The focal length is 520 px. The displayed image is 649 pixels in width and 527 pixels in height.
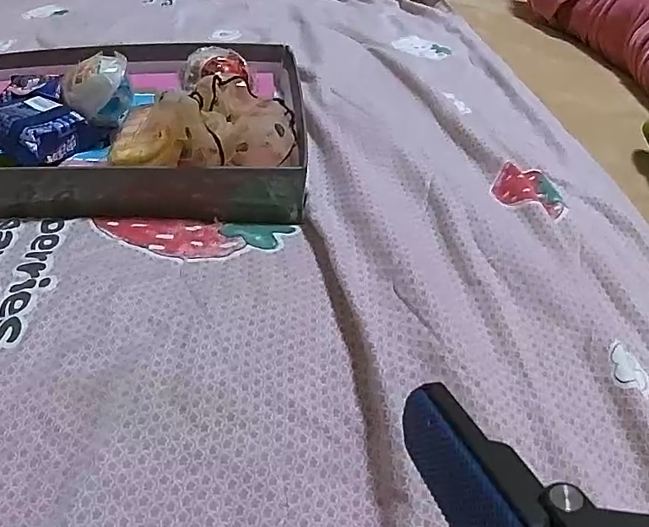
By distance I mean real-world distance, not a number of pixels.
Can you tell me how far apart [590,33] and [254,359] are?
0.831 m

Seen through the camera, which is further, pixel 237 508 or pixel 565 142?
pixel 565 142

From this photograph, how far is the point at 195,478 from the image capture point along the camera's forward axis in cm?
16.3

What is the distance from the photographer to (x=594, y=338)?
0.782ft

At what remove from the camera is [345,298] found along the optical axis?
0.248 meters

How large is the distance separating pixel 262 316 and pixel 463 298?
4.00 inches

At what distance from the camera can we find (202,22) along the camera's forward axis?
1.860 feet

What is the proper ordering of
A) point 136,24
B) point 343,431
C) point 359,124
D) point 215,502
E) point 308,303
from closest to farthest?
point 215,502, point 343,431, point 308,303, point 359,124, point 136,24

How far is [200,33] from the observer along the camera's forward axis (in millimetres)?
535

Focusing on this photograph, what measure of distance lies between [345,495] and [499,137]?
0.334 metres

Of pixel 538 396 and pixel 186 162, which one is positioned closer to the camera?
pixel 538 396

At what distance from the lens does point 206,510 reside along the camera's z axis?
0.155 meters

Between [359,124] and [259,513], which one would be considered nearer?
[259,513]

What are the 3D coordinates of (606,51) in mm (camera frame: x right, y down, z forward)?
(488, -327, 716)

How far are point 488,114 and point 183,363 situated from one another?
1.205ft

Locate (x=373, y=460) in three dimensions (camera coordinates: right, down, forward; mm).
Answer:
(21, 71, 181)

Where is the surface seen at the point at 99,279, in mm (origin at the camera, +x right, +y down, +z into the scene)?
(-111, 9, 240)

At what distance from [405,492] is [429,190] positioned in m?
0.211

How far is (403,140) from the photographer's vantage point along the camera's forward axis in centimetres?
38.6

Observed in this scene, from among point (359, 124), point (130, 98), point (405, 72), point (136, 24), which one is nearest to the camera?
point (130, 98)

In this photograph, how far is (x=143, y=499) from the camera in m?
0.152

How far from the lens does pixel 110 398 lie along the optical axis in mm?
182

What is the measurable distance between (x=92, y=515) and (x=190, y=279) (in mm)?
131
